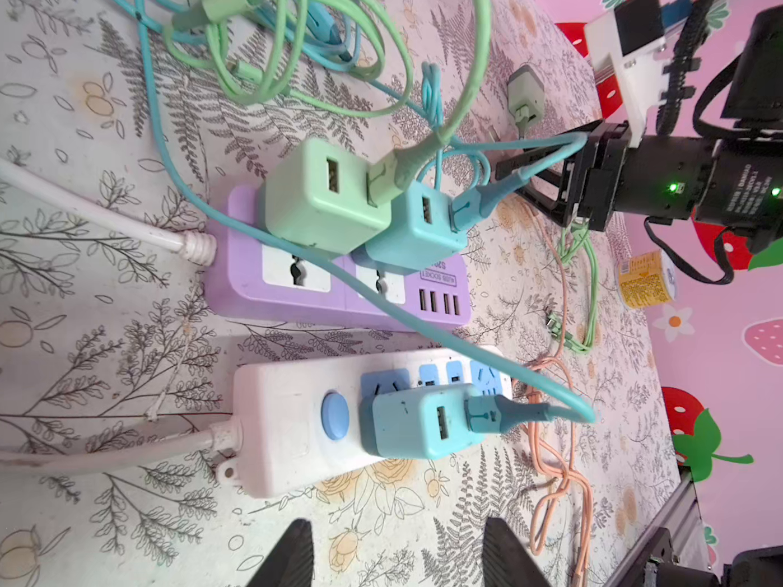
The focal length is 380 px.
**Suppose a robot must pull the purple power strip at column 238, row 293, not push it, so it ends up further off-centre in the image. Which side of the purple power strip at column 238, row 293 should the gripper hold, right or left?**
left

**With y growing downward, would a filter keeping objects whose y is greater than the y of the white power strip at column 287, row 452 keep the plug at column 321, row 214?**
no

